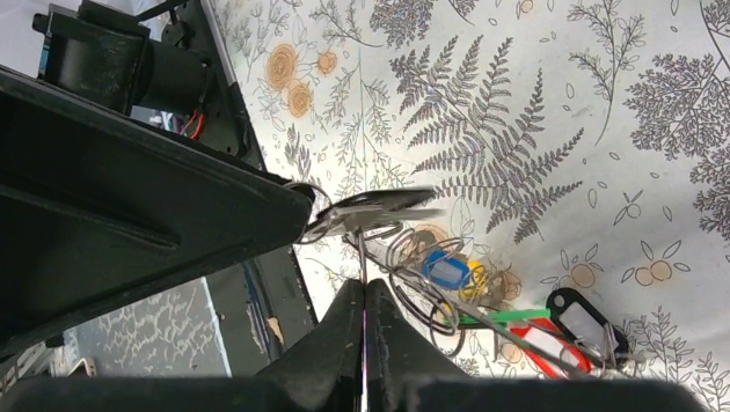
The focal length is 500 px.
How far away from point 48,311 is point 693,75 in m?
0.273

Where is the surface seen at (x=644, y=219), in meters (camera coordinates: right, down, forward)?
(0.138, 0.007, 0.244)

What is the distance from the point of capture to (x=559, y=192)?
0.273 m

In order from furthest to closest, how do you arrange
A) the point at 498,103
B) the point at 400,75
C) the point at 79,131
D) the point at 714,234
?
1. the point at 400,75
2. the point at 498,103
3. the point at 714,234
4. the point at 79,131

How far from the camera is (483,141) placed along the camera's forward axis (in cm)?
30.4

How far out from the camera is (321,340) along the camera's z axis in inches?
3.73

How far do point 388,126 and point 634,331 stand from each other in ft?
0.650

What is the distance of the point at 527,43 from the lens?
289mm

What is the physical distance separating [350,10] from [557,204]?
217 millimetres

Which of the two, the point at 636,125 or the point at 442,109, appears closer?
the point at 636,125

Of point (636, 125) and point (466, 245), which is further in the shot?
point (466, 245)

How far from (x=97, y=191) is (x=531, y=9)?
256mm

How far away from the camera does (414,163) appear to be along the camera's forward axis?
0.336 meters

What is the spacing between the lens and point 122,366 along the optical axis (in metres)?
0.597

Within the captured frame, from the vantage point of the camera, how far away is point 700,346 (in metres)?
0.225

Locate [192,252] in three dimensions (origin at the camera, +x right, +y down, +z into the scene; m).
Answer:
(-0.045, 0.012, 0.130)

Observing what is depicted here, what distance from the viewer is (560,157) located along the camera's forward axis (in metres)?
0.273

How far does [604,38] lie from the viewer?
10.32 inches

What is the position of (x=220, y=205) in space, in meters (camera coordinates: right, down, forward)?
(-0.037, 0.000, 0.130)

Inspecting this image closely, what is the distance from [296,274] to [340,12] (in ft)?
0.683

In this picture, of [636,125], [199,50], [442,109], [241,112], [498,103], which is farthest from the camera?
[199,50]

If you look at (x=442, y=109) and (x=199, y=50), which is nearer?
(x=442, y=109)

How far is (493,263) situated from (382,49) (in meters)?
0.171
